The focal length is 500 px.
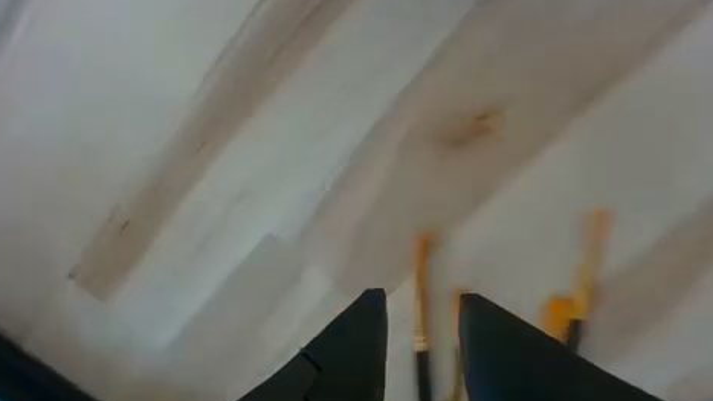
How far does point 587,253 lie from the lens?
0.487 feet

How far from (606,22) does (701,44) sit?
2.5 centimetres

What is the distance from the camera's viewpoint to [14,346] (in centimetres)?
19.9

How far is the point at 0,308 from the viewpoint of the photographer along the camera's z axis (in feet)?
0.642

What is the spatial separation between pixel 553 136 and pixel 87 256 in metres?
0.162

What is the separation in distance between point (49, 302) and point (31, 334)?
2.1cm

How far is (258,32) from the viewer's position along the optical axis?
0.467 ft

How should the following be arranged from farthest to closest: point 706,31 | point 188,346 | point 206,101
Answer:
point 188,346 > point 206,101 > point 706,31

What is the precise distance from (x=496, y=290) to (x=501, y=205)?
3.0cm

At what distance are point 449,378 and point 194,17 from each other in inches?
5.61

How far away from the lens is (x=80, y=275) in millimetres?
184

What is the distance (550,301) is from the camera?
6.12 inches

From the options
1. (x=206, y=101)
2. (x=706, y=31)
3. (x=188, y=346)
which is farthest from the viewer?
(x=188, y=346)

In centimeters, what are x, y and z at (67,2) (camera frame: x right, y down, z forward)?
(-8.3, -5.7, 14.8)

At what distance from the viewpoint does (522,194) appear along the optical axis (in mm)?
145

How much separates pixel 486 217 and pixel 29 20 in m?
0.148

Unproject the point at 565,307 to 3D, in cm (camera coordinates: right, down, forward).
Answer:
(6.8, 3.5, 15.5)

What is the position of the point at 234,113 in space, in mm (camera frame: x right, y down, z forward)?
(-37, -26, 152)

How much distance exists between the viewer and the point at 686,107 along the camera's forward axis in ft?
0.425

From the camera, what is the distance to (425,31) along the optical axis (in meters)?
0.135

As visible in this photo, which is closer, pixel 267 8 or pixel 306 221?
pixel 267 8

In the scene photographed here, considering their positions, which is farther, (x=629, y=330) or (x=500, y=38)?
(x=629, y=330)

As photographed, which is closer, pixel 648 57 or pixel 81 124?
pixel 648 57
